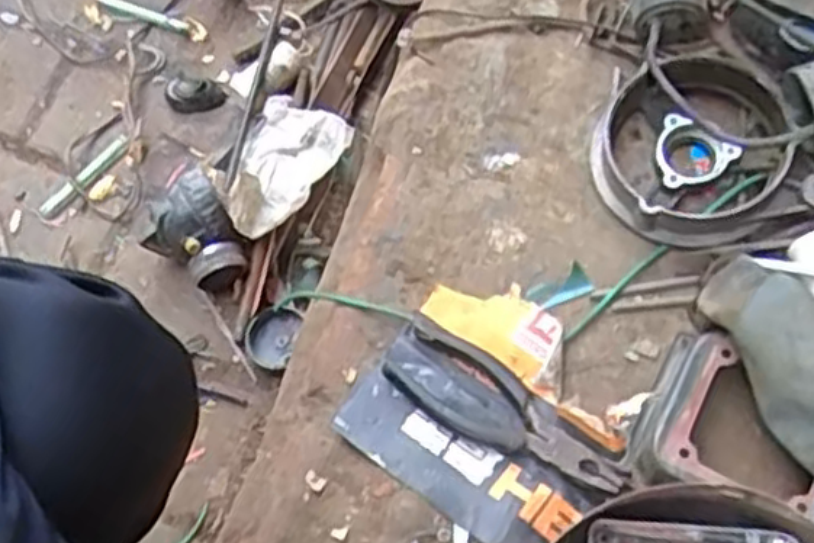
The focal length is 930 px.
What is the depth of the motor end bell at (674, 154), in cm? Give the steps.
Opposite edges: (588, 150), (797, 150)
True span ≈ 13.9 cm
Span in the image = 797 − 588 = 209 px
Distance = focal length × true span ÷ span in the image = 930 × 13.9 ÷ 209 = 61.9 cm
